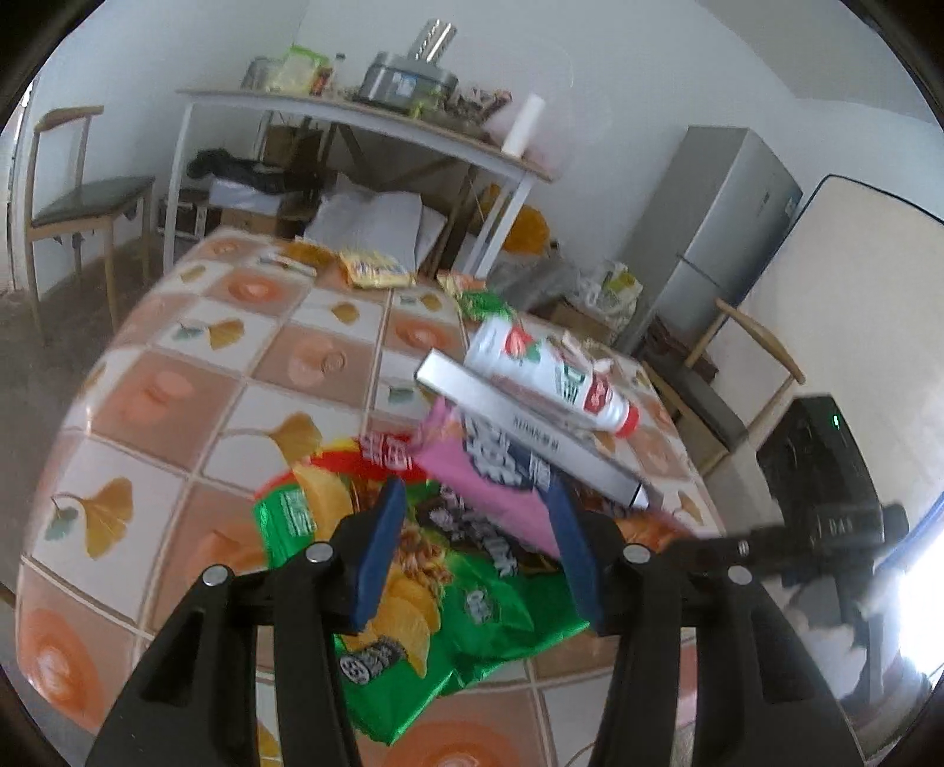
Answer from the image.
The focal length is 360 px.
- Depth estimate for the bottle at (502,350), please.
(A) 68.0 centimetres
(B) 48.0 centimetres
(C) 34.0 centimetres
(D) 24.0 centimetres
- (C)
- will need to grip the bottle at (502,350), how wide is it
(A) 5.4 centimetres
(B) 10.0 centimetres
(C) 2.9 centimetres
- (A)
